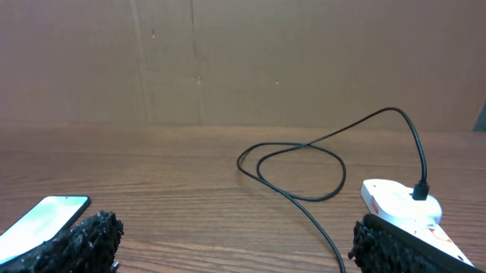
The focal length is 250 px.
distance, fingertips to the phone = 15 inches
